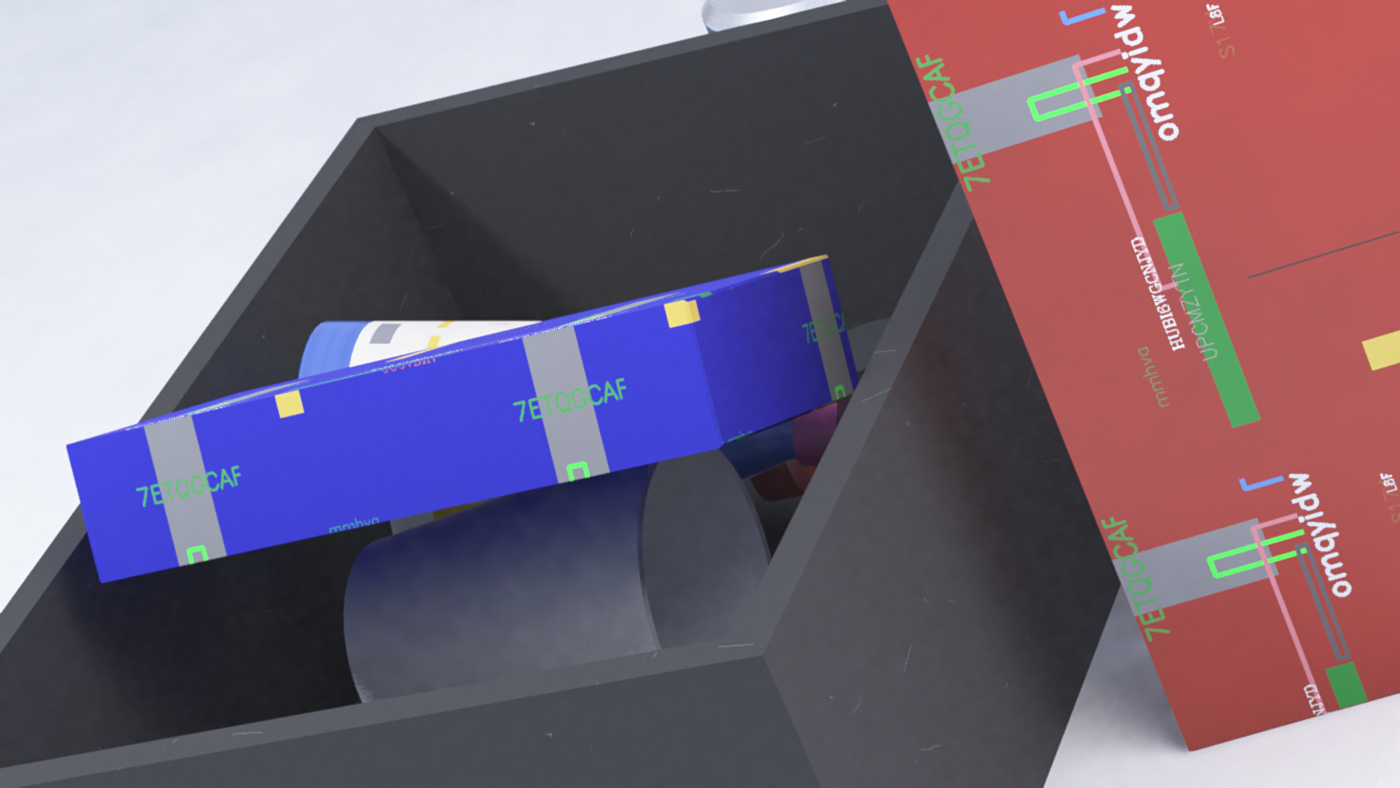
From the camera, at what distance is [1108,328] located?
1.18 meters

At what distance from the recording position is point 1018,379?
4.228ft

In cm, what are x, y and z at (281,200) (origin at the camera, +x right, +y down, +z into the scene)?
(-16.1, -7.5, 184.1)

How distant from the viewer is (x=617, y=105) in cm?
148.6

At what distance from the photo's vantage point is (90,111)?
202.0 centimetres

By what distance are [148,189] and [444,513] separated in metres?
0.51

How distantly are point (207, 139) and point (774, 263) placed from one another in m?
0.49

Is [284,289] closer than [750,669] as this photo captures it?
No

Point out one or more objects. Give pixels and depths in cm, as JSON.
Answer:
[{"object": "box", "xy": [467, 420], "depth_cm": 123.8}]

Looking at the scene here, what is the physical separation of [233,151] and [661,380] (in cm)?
72.4

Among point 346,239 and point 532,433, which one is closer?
point 532,433

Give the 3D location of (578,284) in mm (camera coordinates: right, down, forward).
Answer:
(-39, -35, 1525)

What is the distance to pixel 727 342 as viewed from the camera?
1.22m

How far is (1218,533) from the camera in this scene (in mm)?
1207

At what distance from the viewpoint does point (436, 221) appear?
1528mm

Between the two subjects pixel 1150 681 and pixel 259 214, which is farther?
pixel 259 214

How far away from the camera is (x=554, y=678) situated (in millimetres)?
1141

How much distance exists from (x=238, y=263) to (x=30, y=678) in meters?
0.53
